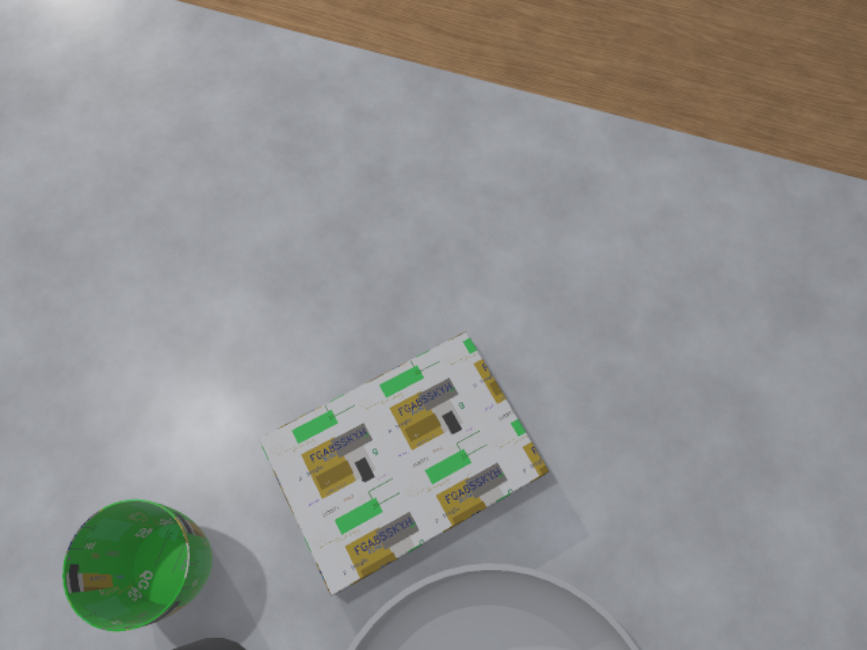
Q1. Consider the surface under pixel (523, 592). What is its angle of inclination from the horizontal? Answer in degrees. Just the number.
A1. 40

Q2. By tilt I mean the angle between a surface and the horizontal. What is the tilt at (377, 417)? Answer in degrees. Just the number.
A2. 0

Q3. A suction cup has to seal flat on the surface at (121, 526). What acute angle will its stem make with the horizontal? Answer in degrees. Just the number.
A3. 7

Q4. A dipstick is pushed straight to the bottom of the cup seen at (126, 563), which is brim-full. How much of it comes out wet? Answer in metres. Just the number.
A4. 0.08

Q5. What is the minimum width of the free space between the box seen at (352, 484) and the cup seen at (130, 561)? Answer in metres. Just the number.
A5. 0.06

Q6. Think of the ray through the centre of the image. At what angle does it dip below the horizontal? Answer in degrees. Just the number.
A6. 71

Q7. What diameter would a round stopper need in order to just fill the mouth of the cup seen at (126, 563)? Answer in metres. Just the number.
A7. 0.08

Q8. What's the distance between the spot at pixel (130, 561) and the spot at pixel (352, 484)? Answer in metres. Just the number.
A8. 0.18

